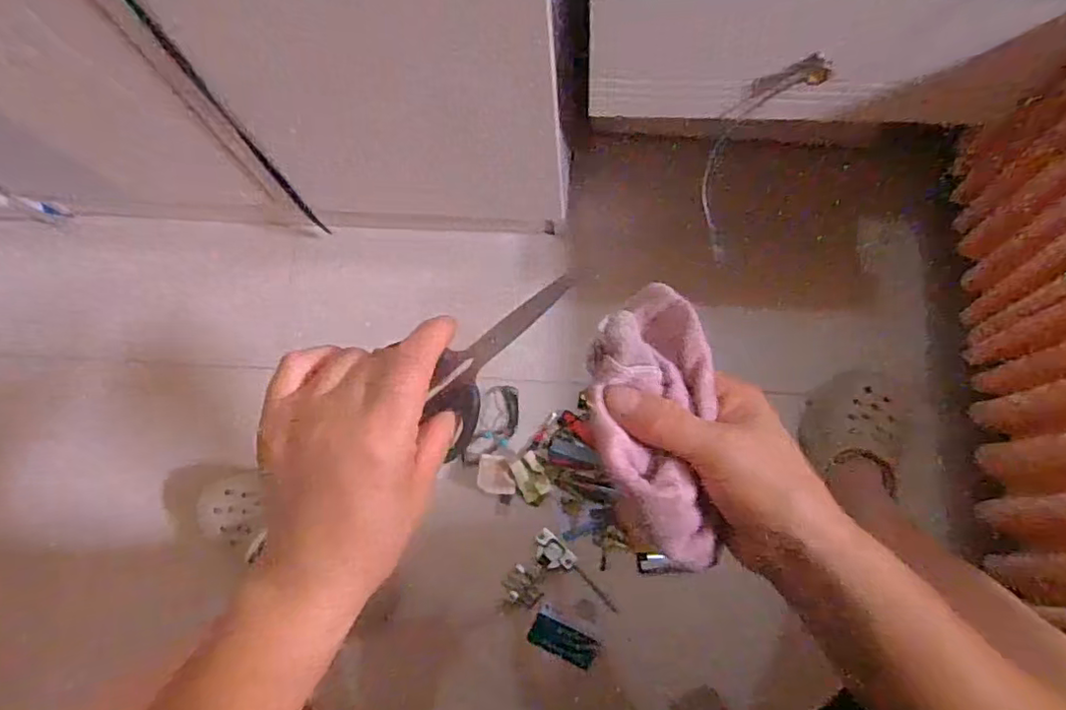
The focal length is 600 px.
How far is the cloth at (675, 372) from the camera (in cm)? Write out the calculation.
Edge pixels: (666, 284), (670, 566)
Real span ≈ 13.3 cm
Span in pixels = √((670 - 666)² + (566 - 284)²) = 282 px
Distance = focal length · real span / span in pixels = 600 · 13.3 / 282 = 28.3 cm
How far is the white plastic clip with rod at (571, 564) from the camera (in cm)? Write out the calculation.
Edge pixels: (536, 559), (618, 609)
Real span ≈ 12.3 cm
Span in pixels = √((618 - 536)² + (609 - 559)²) = 96 px
Distance = focal length · real span / span in pixels = 600 · 12.3 / 96 = 76.9 cm
